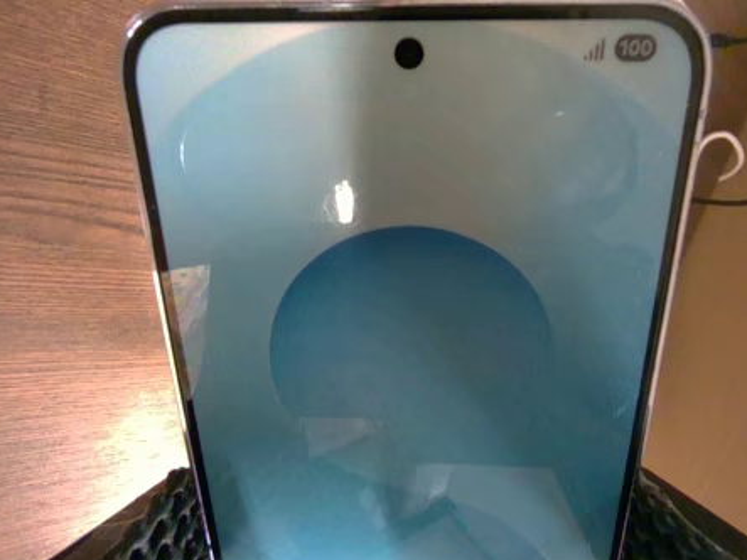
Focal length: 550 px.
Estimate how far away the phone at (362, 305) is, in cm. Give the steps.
Physical size ≈ 7.1 cm
Edge pixels: (160, 307), (666, 304)
Size in the image = √((666 - 160)² + (307 - 304)²) = 506 px
Distance = focal length × physical size / size in the image = 550 × 7.1 / 506 = 7.7 cm
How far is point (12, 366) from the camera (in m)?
0.246
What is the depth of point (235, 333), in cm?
7.9
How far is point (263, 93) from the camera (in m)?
0.068
